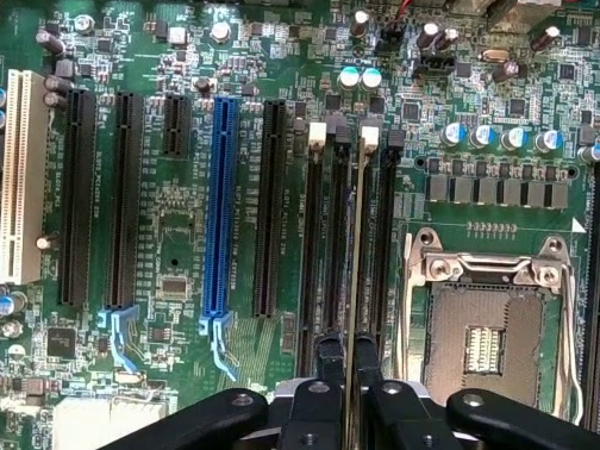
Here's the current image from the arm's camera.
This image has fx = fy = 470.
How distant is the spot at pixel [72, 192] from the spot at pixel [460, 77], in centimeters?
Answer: Around 17.0 centimeters.
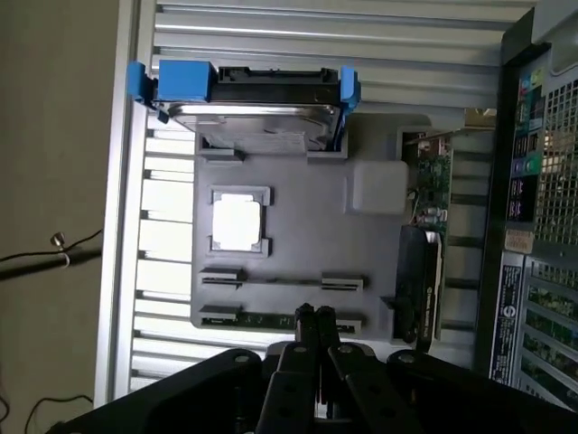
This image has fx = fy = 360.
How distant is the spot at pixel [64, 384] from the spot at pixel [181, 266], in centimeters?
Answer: Around 130.3 centimeters.
